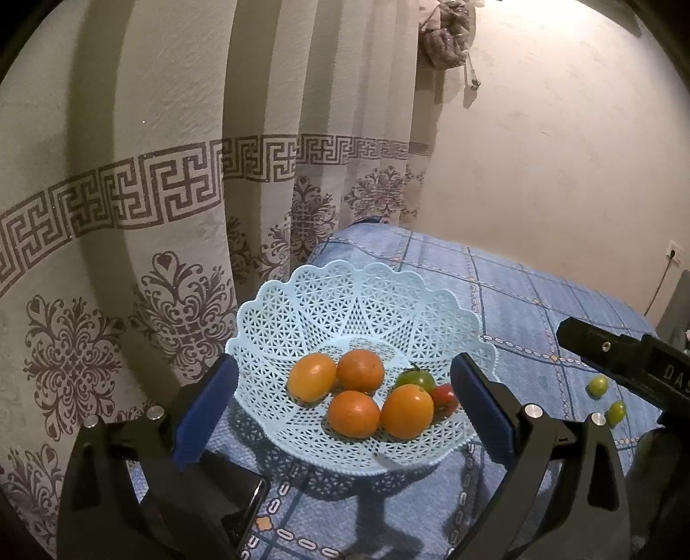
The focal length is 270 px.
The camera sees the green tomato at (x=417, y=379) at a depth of 0.19 m.
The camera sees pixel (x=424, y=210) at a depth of 1.11 m.
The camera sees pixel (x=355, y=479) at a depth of 0.15 m.
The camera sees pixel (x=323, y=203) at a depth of 0.41 m.
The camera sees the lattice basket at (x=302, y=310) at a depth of 0.26 m.
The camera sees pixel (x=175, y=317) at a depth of 0.18 m.
